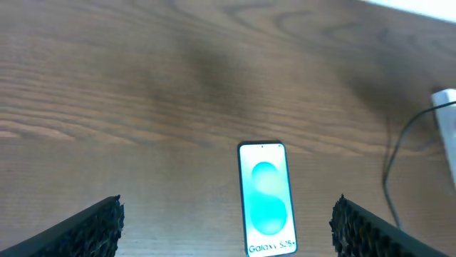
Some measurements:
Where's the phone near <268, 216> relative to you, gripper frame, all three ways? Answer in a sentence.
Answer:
Head 0.055 m to the right, 0.183 m down and 0.169 m forward.
